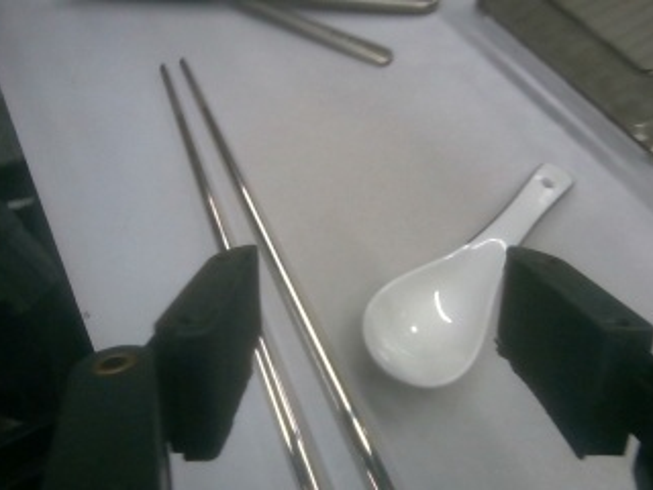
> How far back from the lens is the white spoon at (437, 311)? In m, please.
0.171 m
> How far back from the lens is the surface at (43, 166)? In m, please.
0.220 m
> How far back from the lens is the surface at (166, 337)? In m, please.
0.068 m
